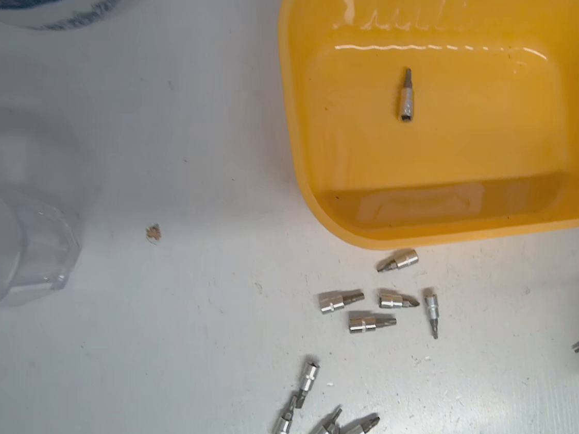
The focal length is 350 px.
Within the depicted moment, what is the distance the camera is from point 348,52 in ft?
0.908

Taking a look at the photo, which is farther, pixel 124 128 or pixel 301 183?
pixel 124 128

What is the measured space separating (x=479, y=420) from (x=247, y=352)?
0.202 meters

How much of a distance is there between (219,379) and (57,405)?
10.1cm

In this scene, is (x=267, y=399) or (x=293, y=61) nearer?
(x=293, y=61)

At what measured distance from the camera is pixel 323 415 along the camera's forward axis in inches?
10.02

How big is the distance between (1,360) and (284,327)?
0.177 metres

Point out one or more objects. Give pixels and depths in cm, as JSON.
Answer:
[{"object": "small brown crumb", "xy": [152, 231], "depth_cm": 26.8}]

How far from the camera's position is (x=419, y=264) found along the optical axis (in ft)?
0.881

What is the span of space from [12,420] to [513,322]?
0.371 meters

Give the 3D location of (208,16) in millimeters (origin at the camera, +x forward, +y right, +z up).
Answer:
(285, -52, 132)

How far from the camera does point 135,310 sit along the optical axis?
0.263 m

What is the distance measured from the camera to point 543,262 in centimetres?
26.7

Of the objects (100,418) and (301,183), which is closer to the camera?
(301,183)

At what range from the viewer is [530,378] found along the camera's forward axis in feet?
0.839

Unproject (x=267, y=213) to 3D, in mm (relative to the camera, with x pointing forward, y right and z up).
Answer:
(270, -13, 1)

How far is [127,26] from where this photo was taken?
282mm

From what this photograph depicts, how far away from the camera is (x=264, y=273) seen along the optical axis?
0.266 metres
